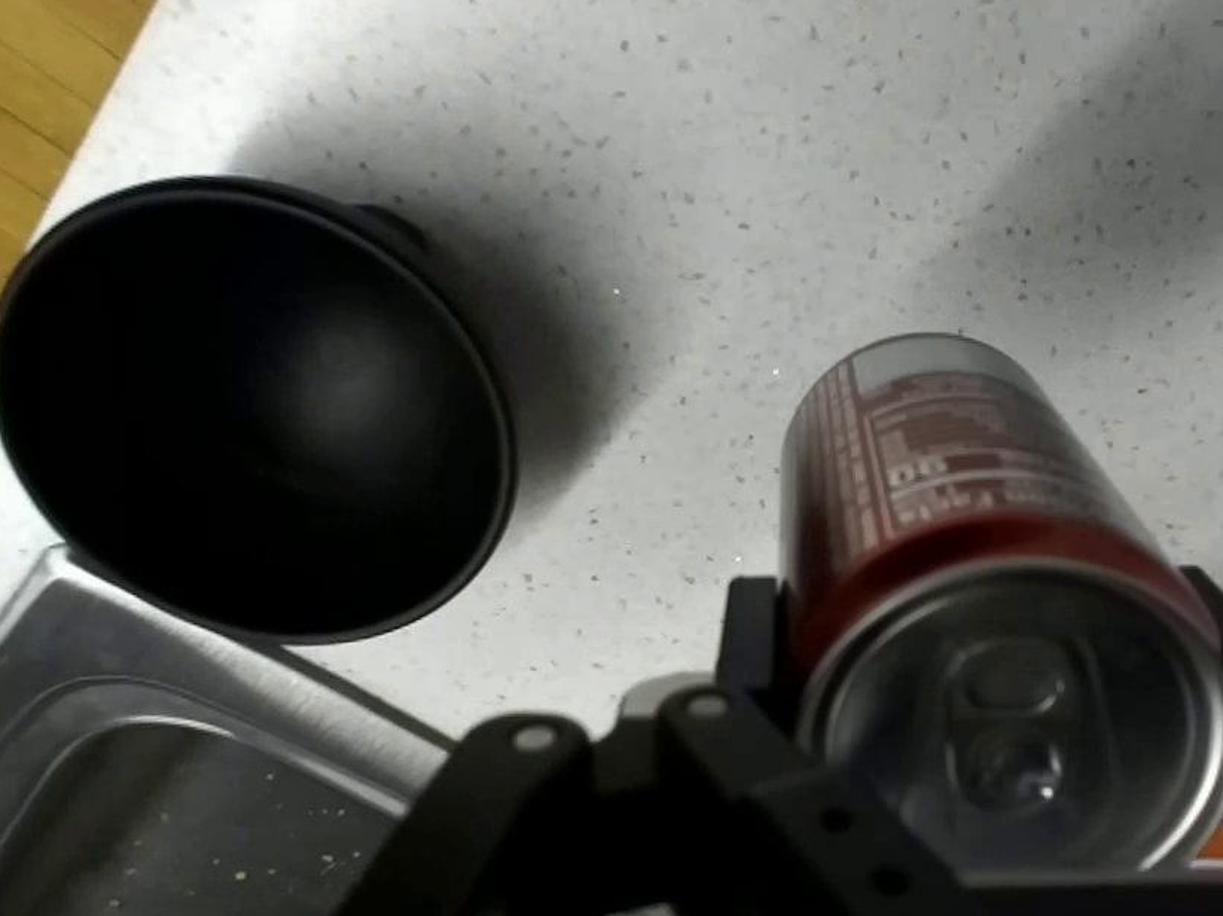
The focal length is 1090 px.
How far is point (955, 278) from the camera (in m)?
0.30
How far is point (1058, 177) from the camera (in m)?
0.29
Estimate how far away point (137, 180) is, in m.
0.28
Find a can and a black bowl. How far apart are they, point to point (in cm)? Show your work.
Can: pixel (997, 626), depth: about 13.4 cm
Black bowl: pixel (250, 403), depth: about 30.0 cm
Offset in the image plane: about 17.6 cm
Depth offset = 30.0 - 13.4 = 16.6 cm
Distance = sqrt(offset in the image plane^2 + depth offset^2) = sqrt(17.6^2 + 16.6^2) = 24.2 cm
